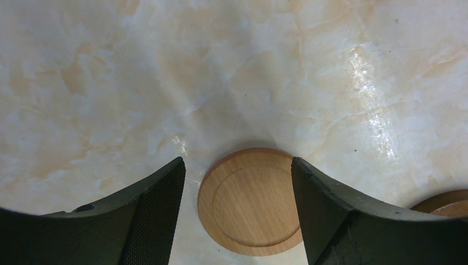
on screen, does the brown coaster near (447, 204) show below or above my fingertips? In the photo, the brown coaster near (447, 204) is below the fingertips.
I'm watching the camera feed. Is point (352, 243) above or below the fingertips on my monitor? In the photo, point (352, 243) is below the fingertips.
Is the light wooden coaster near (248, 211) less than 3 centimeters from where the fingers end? no
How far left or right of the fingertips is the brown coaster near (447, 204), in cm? Estimate: 14.8 centimeters right.
